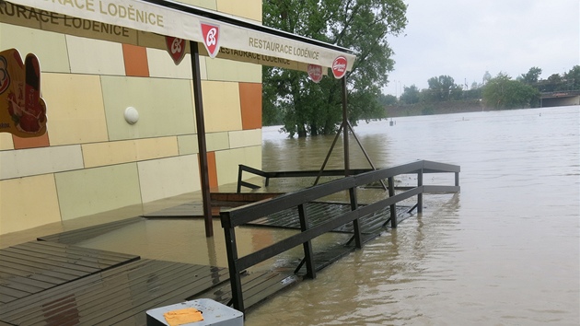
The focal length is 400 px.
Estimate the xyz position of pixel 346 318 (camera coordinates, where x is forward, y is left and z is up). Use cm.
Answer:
(284, -40, -110)

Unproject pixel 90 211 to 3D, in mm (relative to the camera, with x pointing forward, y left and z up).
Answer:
(7125, 3555, -862)

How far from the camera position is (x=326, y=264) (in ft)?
12.7

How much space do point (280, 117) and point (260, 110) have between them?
25.6m

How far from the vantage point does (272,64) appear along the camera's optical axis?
22.8ft

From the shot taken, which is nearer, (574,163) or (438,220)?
(438,220)

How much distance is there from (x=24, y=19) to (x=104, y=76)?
3.77 metres

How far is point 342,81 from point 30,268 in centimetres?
551

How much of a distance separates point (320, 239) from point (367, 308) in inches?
73.2

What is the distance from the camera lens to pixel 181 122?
896 centimetres

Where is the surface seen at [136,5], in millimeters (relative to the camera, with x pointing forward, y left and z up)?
(3434, 1317, 1357)

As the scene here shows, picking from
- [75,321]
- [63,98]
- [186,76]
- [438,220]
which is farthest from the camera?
[186,76]

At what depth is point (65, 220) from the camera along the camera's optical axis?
22.1ft

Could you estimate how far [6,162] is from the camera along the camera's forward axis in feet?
19.8

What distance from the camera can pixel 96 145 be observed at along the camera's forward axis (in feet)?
23.9

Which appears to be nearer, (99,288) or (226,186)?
(99,288)

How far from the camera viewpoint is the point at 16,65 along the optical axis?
398cm

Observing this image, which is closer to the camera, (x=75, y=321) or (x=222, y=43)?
(x=75, y=321)

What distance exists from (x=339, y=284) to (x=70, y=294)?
225 cm

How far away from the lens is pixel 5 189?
5.99m

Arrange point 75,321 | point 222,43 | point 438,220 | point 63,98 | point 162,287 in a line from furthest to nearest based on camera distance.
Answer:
point 63,98 > point 438,220 > point 222,43 > point 162,287 > point 75,321

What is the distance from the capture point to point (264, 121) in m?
34.9

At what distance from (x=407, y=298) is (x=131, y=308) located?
6.83 feet
